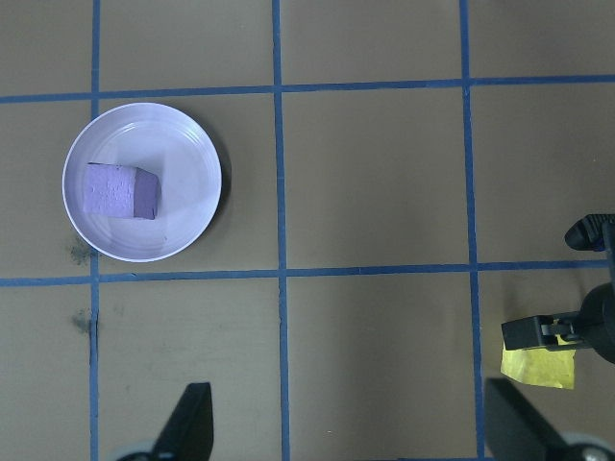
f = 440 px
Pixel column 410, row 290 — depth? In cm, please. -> Seen from the camera, pixel column 410, row 290 lies at a depth of 55.8 cm.
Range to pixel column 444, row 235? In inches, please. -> The camera is separated from pixel column 444, row 235 by 22.1 in.
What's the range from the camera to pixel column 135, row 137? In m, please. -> Pixel column 135, row 137 sits 0.574 m from the camera.
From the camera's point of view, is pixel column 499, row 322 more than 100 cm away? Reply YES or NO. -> NO
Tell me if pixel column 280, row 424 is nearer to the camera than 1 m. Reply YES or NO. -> YES
